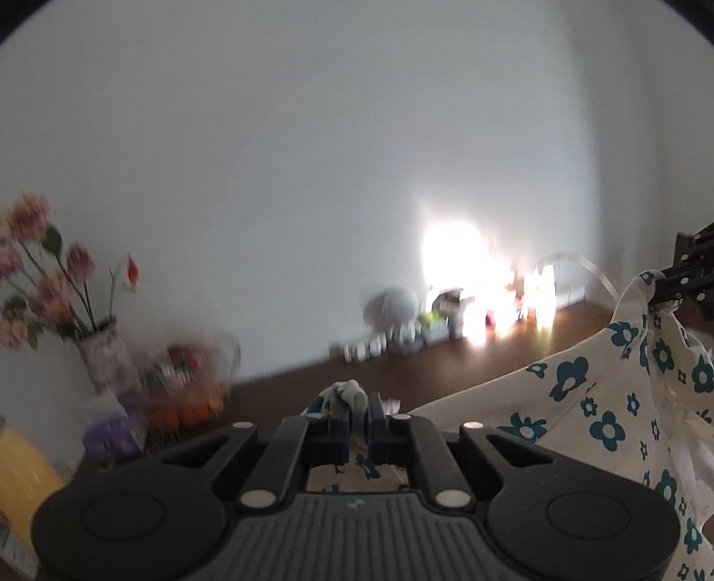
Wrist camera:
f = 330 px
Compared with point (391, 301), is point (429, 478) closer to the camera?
yes
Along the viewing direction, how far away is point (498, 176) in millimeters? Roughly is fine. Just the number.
708
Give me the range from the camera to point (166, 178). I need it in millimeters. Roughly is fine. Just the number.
541
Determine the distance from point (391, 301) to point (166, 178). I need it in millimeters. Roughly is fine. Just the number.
540
